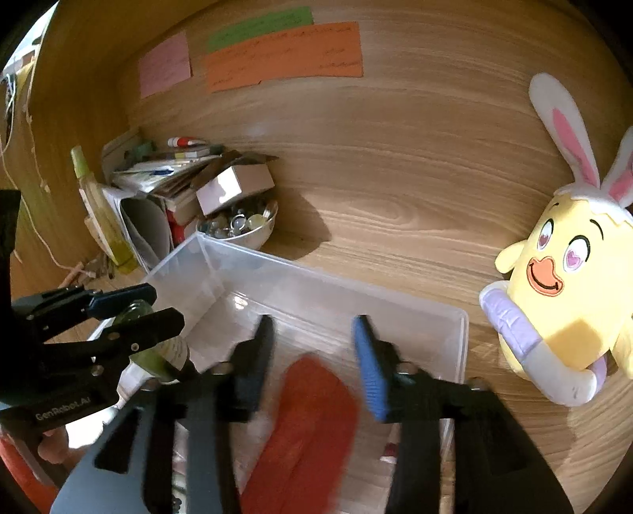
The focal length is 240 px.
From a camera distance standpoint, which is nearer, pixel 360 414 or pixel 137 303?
pixel 137 303

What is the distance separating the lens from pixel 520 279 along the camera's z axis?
0.503 ft

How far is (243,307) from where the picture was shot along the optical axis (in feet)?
0.837

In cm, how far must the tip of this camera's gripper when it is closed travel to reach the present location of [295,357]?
9.6

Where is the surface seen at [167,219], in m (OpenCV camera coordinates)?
(-0.190, -0.057, 0.277)

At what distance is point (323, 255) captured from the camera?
313mm

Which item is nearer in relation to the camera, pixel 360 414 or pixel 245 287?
pixel 360 414

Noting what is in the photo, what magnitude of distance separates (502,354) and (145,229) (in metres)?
0.434

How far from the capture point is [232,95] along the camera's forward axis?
0.246 meters

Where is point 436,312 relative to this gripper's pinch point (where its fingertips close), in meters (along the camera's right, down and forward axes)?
(0.088, -0.001, 0.026)

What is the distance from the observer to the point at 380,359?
86mm

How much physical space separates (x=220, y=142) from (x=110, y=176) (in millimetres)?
202

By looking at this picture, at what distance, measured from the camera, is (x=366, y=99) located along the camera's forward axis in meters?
0.200

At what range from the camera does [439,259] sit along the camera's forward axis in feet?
0.909

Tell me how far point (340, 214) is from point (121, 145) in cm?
40.7

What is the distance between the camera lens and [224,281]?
263 millimetres

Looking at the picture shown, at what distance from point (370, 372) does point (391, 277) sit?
204 mm

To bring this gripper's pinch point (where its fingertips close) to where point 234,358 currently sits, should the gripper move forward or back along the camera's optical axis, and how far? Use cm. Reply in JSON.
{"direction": "back", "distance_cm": 4.3}

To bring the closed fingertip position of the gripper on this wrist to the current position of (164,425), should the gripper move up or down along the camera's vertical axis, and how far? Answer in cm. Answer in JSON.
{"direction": "down", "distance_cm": 1.7}

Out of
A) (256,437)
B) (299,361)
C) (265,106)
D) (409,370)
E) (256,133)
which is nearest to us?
(409,370)

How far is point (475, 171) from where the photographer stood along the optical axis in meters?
0.194

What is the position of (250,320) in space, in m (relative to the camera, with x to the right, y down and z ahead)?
(-0.064, 0.059, 0.243)

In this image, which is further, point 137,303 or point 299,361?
point 299,361

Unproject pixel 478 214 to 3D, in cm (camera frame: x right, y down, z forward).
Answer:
(18.3, -5.3, 22.1)

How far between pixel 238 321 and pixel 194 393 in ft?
0.598

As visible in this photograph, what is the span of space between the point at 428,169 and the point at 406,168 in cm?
2.3

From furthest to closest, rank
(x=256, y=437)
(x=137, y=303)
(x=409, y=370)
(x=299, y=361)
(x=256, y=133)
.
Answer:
1. (x=256, y=133)
2. (x=299, y=361)
3. (x=256, y=437)
4. (x=137, y=303)
5. (x=409, y=370)
